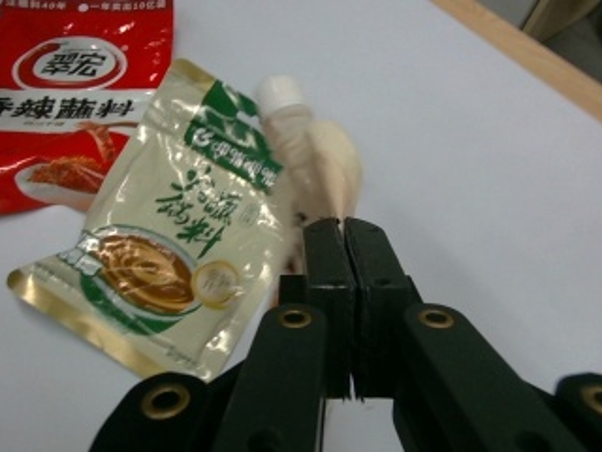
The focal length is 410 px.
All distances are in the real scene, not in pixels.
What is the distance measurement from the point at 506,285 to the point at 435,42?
25.7 cm

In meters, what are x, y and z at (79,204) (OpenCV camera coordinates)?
(-0.142, -0.014, 0.263)

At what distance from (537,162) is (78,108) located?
361 mm

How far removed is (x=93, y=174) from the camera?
0.842ft

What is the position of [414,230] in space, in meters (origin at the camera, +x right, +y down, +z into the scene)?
(0.080, 0.003, 0.285)

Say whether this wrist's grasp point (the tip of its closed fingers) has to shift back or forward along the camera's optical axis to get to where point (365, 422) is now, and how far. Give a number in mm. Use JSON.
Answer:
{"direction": "forward", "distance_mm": 106}

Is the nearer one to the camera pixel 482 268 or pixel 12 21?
pixel 482 268

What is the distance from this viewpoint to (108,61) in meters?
0.331

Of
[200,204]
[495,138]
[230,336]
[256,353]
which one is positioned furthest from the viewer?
[495,138]

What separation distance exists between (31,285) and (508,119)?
37.5 centimetres

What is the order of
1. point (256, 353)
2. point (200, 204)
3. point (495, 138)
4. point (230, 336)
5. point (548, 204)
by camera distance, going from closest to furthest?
point (256, 353) < point (230, 336) < point (200, 204) < point (548, 204) < point (495, 138)

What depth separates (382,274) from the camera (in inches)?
3.11

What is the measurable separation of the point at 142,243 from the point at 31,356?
82 millimetres

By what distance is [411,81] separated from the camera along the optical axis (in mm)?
367

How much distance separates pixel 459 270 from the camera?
272 millimetres

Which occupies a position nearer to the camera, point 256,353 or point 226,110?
point 256,353

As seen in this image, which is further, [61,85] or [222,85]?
[61,85]

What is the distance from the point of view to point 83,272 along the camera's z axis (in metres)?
0.220

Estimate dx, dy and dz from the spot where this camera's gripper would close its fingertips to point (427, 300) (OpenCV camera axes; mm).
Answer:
(71, 41, 146)

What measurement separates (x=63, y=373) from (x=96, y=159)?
0.424 ft

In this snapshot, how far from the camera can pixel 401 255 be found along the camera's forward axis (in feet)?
0.899

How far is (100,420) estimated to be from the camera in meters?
0.207

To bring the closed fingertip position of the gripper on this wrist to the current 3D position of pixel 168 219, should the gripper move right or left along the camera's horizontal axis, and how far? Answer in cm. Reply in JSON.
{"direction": "left", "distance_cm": 8.9}

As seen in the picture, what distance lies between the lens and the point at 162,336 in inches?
8.79

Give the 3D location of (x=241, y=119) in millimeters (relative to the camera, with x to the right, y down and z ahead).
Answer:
(-39, -70, 268)

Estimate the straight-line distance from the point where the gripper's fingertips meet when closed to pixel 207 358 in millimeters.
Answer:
145

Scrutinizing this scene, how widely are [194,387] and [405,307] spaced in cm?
3.9
